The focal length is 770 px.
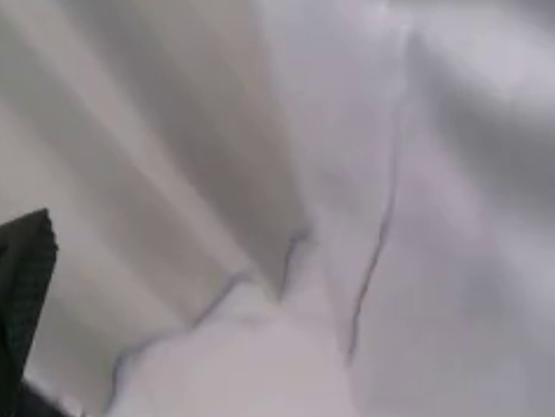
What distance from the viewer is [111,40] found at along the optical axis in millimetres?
1120

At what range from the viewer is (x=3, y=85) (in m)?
1.123

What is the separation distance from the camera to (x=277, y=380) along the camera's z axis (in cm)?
134.7

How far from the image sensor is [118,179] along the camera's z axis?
129.2 centimetres

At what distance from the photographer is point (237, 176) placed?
1350 millimetres

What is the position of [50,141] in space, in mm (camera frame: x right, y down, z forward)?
(-355, -104, 1201)

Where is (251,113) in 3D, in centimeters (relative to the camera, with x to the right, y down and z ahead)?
(-4.1, -16.1, 130.7)

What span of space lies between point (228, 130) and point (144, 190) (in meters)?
0.181

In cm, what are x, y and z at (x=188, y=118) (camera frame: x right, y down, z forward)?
(-14.2, -14.6, 124.6)

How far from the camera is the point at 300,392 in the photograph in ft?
4.291

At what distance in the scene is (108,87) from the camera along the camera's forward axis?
45.11 inches

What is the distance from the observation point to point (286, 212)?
145.2 centimetres

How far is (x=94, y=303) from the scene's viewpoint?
1.435 metres

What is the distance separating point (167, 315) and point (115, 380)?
0.176 metres
